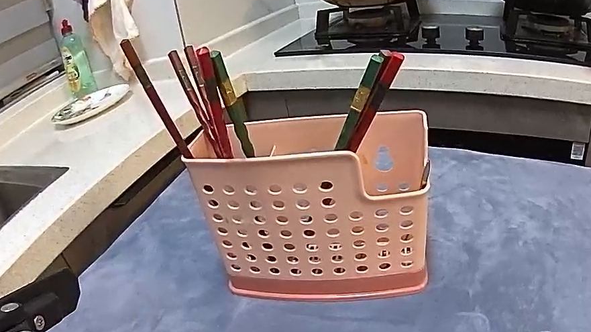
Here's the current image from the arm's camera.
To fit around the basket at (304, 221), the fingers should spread 17.8 centimetres.
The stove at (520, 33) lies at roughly 82.2 centimetres from the camera.
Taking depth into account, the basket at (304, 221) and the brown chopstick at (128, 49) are 18.5 centimetres apart.
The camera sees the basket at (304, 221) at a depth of 31.8 centimetres.
